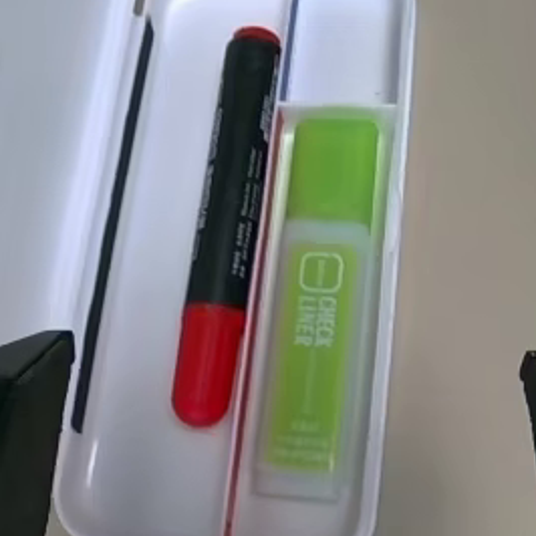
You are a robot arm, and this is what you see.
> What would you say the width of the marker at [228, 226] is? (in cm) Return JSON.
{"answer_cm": 1.8}
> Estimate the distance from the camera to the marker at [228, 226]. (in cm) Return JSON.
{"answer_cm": 22.9}
